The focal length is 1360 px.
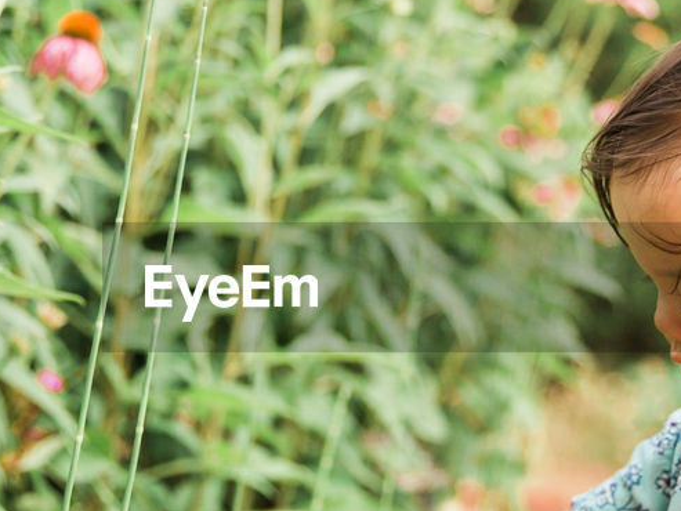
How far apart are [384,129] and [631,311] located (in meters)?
7.23

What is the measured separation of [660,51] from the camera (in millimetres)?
1378

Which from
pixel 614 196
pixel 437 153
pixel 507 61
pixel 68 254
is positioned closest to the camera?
pixel 614 196

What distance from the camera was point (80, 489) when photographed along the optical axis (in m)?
2.02

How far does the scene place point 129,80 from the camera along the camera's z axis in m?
2.20

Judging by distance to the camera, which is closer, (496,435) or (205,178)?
(205,178)

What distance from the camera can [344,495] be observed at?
2302 mm

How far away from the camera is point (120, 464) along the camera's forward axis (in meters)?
2.06

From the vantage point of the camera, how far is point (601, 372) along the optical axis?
752 centimetres

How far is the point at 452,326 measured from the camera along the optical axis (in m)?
2.61

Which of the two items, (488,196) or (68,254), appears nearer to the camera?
(68,254)

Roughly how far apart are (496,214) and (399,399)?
0.38m

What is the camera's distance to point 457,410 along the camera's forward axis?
8.96 feet

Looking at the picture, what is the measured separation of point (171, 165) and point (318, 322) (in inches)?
13.8

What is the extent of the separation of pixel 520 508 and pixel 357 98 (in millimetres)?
964

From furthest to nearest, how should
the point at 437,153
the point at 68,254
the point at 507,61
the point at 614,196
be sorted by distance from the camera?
1. the point at 507,61
2. the point at 437,153
3. the point at 68,254
4. the point at 614,196

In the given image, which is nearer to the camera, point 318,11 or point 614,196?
point 614,196

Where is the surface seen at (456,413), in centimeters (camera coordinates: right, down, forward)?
(23, 32, 273)

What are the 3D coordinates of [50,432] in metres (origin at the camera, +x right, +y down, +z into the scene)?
(-0.43, 0.26, 2.00)

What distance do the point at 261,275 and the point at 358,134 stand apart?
438 millimetres

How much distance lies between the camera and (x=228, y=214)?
6.77 ft

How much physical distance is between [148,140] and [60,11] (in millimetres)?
323

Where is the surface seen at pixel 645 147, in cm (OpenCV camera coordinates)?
(27, -10, 120)
